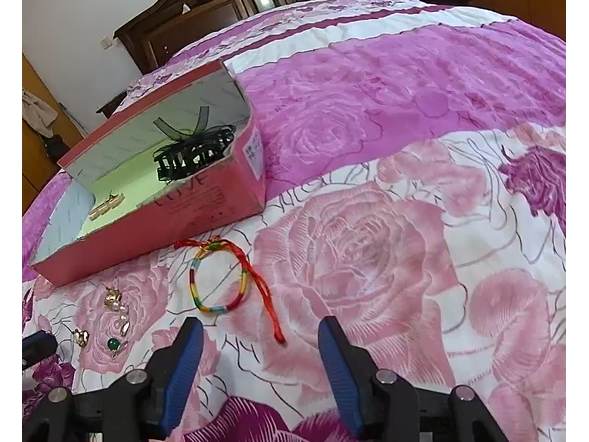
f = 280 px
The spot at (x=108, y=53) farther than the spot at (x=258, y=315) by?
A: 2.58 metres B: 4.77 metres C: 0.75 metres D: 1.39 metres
D: 1.39 metres
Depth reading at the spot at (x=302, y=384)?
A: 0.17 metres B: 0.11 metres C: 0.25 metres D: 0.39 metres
B: 0.11 metres
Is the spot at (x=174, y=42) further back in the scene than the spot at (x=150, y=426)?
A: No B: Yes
B: Yes
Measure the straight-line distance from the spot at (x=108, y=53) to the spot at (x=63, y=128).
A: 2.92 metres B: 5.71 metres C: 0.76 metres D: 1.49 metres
C: 0.76 metres
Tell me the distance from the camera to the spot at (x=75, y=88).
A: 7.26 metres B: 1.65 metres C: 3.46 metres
B: 1.65 metres
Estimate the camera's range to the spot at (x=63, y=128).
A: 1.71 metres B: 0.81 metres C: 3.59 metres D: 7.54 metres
A: 1.71 metres
